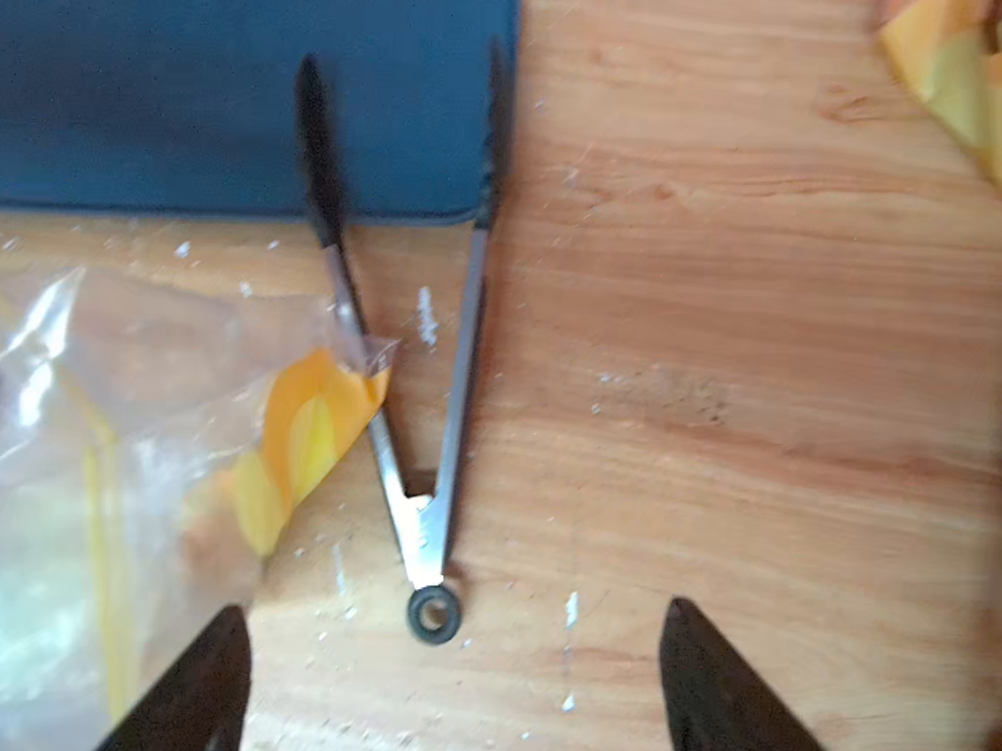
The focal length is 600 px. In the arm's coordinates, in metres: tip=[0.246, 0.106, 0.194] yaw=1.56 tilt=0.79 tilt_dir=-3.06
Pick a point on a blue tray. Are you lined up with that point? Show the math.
Blue tray: at (89, 81)
Where the gripper would land if lowered vertically: (496, 557)
Offset right in the image ≈ -0.238 m
Offset up in the image ≈ 0.239 m
Image right, in the arm's axes = (cos(yaw), sin(yaw)) = (cos(1.56), sin(1.56)) = (0.011, 1.000)
Image up, in the arm's axes = (-sin(yaw), cos(yaw)) = (-1.000, 0.011)
Move = offset right × image right + offset up × image up = -0.238 × (0.011, 1.000) + 0.239 × (-1.000, 0.011) = (-0.242, -0.235) m
New position = tip + move = (0.246, 0.106) + (-0.242, -0.235) = (0.004, -0.129) m
Distance to move = √((-0.242)² + (-0.235)²) = 0.337 m
Lined up (within 0.02 m)? 0.337 ≥ 0.02, so no
